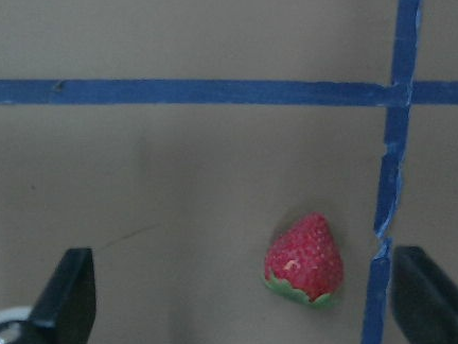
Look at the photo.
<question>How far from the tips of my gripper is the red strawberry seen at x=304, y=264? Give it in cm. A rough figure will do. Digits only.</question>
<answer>4</answer>
